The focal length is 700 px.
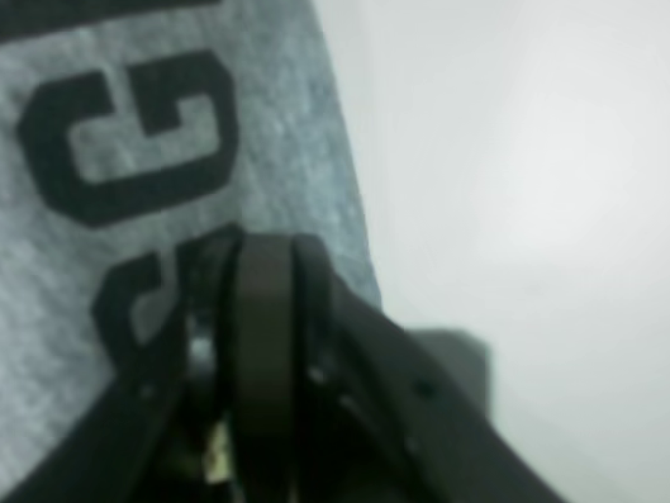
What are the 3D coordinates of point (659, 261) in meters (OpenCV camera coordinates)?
(0.049, 0.002, 0.107)

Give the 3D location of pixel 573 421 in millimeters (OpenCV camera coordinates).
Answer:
(38, 27, 109)

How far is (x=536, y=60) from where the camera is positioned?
11.2cm

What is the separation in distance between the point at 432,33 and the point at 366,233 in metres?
0.033

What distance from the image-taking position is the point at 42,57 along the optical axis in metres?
0.118

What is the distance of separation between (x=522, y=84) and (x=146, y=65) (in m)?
0.060

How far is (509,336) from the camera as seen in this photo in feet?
0.364

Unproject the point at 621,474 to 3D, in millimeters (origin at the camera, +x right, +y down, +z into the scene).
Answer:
(46, 36, 108)

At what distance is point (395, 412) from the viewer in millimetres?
76

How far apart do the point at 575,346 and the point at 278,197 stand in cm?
5.3

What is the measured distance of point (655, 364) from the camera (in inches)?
4.19

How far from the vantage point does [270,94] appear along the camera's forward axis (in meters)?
0.116

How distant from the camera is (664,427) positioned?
10.6 centimetres

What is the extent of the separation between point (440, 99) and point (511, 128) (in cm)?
1.2

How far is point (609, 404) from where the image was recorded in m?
0.108

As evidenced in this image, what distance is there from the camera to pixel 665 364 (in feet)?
0.348

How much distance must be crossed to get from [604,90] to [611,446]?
5.5 cm

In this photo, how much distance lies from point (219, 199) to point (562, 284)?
57mm
